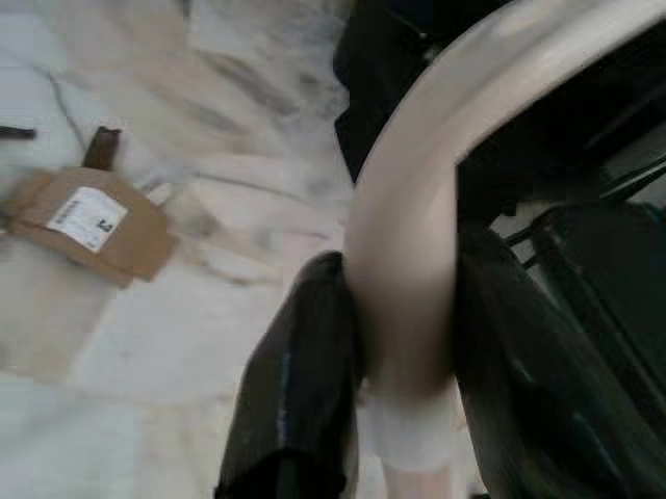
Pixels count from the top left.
[request] Need the farther of the cream curved handle at (x=415, y=177) and pixel (x=86, y=150) from the camera. Answer in a sentence.
[reply] That's pixel (x=86, y=150).
